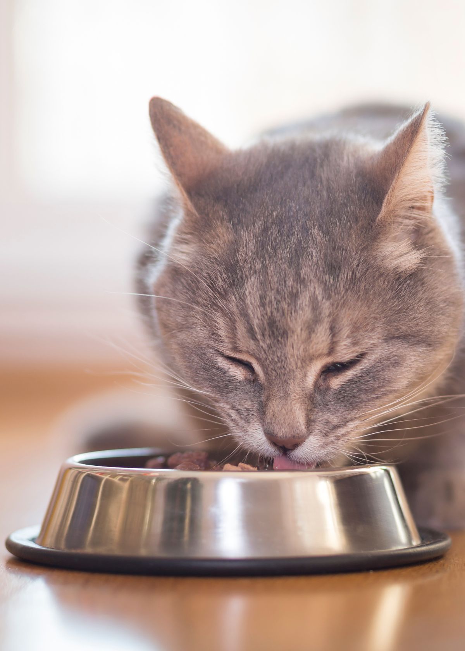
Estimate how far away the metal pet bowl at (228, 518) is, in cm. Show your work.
Endpoints: (5, 540), (451, 540)
True span ≈ 14.6 cm
Span in the image = 451 - 5 = 446 px
Focal length ≈ 1450 px
Distance = focal length · true span / span in the image = 1450 · 14.6 / 446 = 47.5 cm
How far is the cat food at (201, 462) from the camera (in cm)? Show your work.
Endpoints: (145, 464), (257, 466)
True span ≈ 4.2 cm
Span in the image = √((257 - 145)² + (466 - 464)²) = 112 px
Distance = focal length · true span / span in the image = 1450 · 4.2 / 112 = 54.4 cm
